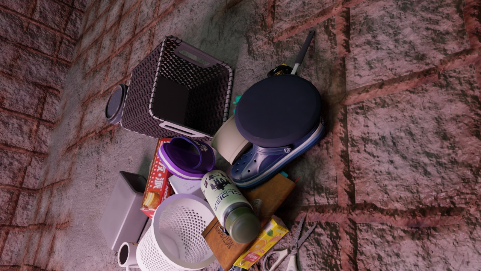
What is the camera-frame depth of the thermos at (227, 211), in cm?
77.5
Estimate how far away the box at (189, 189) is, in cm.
101.8
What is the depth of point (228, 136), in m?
0.833
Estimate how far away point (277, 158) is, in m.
0.744
